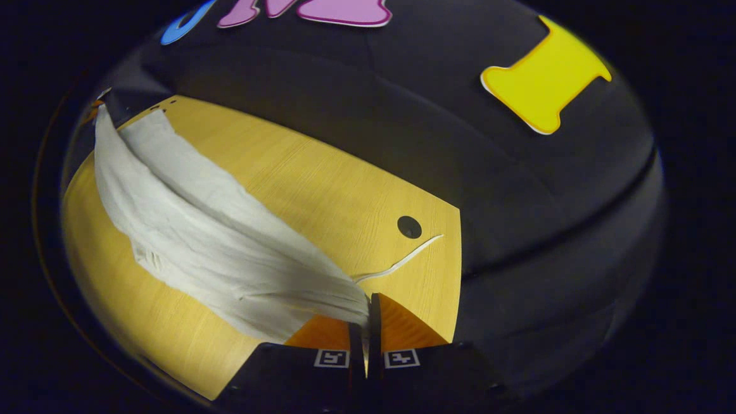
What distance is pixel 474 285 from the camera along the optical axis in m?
0.546

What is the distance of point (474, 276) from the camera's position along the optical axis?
1.826ft

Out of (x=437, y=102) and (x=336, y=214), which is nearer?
(x=437, y=102)

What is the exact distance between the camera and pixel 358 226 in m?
0.346

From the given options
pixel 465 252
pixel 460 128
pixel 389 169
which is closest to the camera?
pixel 460 128

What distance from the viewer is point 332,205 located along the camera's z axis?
0.355 metres

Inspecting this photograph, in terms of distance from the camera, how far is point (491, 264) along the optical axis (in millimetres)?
520

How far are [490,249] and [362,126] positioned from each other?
51.1cm

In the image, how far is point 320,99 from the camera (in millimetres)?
295

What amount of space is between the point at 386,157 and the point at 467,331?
25.24 inches

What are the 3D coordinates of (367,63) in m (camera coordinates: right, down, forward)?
(0.000, -0.230, 0.221)

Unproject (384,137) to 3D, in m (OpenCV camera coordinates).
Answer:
(0.029, -0.140, 0.343)

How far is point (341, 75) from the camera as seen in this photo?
0.808ft

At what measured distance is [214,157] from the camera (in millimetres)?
319

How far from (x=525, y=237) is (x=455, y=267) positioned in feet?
0.856

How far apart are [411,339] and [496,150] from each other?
1.121 feet

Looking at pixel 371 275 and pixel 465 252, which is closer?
pixel 371 275
